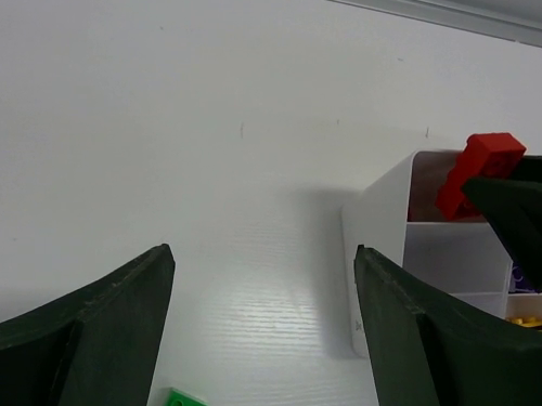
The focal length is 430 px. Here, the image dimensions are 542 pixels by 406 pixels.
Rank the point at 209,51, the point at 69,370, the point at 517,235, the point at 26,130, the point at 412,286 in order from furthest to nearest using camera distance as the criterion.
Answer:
the point at 209,51
the point at 26,130
the point at 517,235
the point at 412,286
the point at 69,370

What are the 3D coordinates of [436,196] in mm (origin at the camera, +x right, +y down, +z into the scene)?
(132, -5, 334)

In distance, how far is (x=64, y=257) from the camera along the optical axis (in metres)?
0.343

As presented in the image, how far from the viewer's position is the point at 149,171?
378 millimetres

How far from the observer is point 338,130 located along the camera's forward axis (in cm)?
43.8

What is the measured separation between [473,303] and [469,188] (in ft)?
0.379

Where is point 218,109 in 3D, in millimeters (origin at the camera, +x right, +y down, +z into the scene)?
(-50, -90, 411)

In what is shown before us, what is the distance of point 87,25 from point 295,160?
235 millimetres

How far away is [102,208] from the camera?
1.181ft

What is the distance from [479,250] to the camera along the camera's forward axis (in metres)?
0.350

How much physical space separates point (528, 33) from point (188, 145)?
0.498 m

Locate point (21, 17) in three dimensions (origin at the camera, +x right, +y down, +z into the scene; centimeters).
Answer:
(-22.7, -16.9, 38.8)

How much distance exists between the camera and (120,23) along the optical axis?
411 mm

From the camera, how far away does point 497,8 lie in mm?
574

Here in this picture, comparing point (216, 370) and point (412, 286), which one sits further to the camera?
point (216, 370)

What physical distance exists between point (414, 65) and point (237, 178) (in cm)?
25.6

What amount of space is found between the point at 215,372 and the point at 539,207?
26.4cm

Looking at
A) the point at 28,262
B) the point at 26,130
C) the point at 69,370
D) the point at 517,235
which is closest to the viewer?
the point at 69,370

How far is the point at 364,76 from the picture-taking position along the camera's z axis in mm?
465

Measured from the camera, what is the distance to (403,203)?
0.297m

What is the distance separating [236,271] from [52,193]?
0.546ft

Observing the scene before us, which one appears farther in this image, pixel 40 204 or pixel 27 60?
pixel 27 60

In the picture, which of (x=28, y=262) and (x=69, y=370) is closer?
(x=69, y=370)
